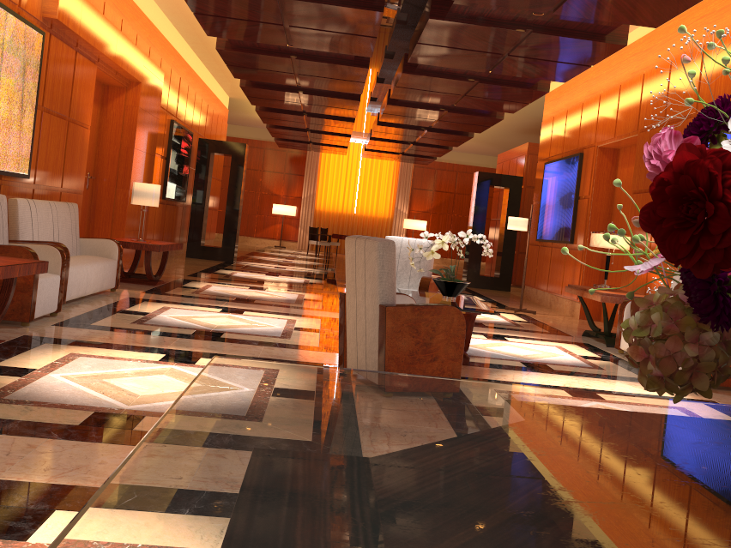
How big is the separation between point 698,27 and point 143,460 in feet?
29.6

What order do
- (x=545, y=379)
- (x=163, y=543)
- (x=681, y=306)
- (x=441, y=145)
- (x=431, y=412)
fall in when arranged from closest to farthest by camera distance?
(x=163, y=543) → (x=681, y=306) → (x=431, y=412) → (x=545, y=379) → (x=441, y=145)

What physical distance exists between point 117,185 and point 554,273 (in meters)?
7.08

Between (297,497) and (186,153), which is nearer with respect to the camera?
(297,497)

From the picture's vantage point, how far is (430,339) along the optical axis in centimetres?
461

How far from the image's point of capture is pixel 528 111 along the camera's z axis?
691 inches

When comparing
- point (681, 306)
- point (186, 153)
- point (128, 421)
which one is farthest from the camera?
point (186, 153)

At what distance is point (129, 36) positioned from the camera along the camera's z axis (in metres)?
10.6

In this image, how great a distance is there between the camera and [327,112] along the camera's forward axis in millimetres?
15460

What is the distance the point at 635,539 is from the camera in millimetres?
730

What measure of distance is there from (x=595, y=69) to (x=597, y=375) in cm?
693

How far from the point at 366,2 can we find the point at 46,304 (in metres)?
4.33

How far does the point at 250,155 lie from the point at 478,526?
89.4ft

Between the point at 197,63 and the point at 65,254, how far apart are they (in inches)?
396

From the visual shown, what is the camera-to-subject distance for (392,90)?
41.0 feet

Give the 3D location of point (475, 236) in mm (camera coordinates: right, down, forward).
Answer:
(966, -331, 6621)

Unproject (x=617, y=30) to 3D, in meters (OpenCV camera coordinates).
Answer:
(2.71, -2.62, 7.96)

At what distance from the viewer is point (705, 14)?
26.9ft

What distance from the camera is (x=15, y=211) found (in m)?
6.84

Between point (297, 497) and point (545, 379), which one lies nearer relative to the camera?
point (297, 497)

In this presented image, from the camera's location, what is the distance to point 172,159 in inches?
555

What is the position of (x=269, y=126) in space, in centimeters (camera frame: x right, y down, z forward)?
(-242, -375, 1922)

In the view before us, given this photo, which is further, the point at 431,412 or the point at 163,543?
the point at 431,412
